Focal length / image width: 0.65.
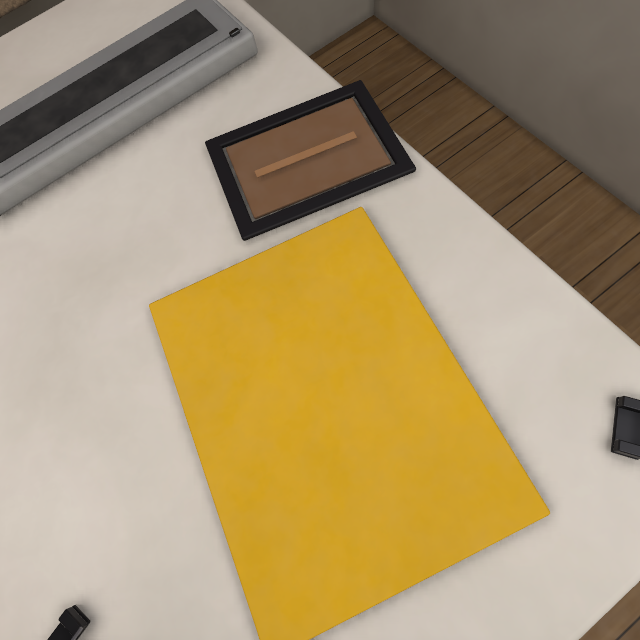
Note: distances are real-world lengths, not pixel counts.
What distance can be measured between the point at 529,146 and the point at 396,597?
1587mm

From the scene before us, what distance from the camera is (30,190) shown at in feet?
2.43

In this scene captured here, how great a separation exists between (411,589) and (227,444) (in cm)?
27.6

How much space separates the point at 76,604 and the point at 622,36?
5.505ft

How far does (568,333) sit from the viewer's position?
22.35 inches

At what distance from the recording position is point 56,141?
2.387 ft

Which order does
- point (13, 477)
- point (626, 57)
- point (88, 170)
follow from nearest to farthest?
point (13, 477), point (88, 170), point (626, 57)

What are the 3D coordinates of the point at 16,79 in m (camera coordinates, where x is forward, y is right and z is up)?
(0.871, -0.622, 0.493)

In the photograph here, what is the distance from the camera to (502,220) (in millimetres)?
1463

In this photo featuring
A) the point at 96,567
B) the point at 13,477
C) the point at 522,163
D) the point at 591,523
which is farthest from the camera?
the point at 522,163

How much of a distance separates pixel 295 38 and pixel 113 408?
1719 mm

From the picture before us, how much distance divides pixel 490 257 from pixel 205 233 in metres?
0.44

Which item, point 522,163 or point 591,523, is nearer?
point 591,523

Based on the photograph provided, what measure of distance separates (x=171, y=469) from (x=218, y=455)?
70 mm

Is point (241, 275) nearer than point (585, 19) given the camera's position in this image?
Yes

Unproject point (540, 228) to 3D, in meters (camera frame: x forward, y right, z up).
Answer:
(1.437, 0.745, 0.309)

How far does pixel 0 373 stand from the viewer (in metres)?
0.64

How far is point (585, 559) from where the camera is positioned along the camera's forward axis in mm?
477

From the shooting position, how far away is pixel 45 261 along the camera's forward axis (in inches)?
27.66

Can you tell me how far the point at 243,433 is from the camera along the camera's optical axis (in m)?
0.56

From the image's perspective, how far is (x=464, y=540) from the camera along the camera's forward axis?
48.5 cm

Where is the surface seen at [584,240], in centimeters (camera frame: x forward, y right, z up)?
(140.5, 87.4, 26.3)
